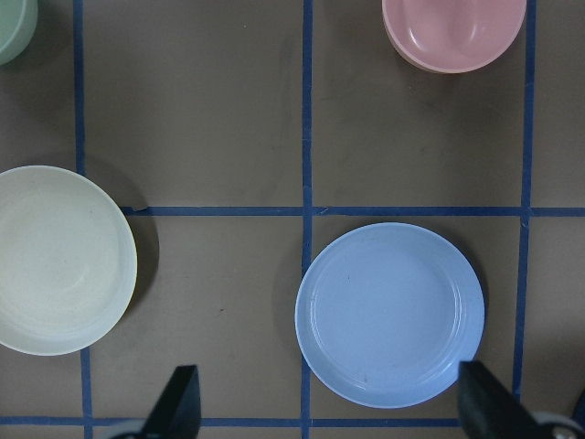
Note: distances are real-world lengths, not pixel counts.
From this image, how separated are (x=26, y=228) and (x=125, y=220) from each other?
0.12m

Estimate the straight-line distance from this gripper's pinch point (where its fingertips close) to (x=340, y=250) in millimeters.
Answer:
302

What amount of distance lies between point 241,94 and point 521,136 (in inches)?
12.15

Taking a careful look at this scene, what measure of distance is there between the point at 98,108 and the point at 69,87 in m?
0.04

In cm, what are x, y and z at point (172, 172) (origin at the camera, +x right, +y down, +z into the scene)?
(-13.8, -4.8, 46.2)

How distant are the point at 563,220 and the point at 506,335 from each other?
5.60 inches

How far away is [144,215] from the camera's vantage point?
18.30 inches

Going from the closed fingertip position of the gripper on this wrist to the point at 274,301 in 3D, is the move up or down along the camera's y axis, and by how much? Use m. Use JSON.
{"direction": "down", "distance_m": 0.035}

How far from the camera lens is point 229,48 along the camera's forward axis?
17.87 inches

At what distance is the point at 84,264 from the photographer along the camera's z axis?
46.1cm

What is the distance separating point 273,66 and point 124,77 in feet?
0.53

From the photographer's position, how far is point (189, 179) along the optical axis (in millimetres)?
463

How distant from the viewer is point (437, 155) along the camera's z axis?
1.517 ft

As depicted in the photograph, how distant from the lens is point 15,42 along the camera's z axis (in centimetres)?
41.5

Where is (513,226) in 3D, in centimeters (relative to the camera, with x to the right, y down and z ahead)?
(23.9, 1.1, 46.8)

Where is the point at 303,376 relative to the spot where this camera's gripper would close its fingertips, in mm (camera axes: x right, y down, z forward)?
(-5, 121, 320)

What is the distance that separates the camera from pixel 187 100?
45.7cm

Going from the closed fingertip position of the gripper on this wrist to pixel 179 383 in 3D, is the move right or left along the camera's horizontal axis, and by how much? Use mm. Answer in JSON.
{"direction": "left", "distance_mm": 47}

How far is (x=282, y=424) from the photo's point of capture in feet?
1.58

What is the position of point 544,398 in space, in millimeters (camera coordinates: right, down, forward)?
(282, 208, 481)

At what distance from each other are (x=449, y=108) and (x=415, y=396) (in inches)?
12.55

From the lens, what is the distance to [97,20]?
0.45 m
